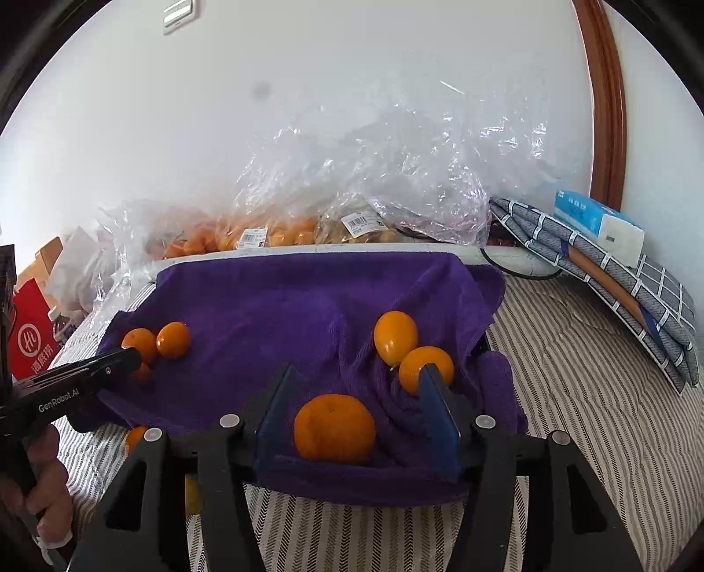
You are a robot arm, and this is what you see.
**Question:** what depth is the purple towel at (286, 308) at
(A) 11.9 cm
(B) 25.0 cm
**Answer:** (B)

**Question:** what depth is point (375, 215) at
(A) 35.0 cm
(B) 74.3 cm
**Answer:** (A)

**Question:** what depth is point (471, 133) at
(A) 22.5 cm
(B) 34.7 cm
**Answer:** (A)

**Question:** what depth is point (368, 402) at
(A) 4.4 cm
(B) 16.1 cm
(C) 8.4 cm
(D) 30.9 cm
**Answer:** (B)

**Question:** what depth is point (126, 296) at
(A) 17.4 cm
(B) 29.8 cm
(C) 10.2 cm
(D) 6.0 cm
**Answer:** (B)

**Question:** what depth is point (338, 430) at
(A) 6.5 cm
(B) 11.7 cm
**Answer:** (B)

